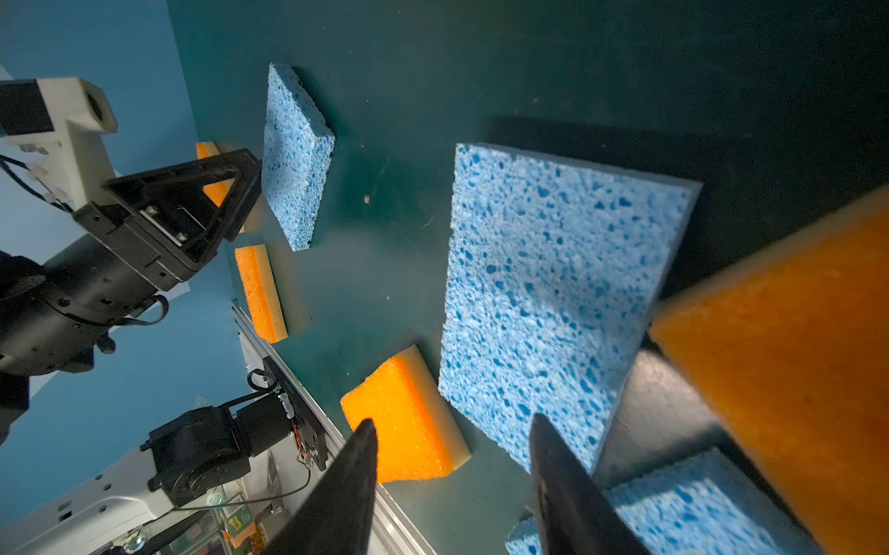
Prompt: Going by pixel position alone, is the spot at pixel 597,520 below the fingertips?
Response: yes

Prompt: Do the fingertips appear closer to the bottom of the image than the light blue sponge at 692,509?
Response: no

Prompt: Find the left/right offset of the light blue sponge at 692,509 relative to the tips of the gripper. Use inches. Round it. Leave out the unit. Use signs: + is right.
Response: 3

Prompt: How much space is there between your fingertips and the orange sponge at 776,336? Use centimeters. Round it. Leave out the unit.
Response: 9

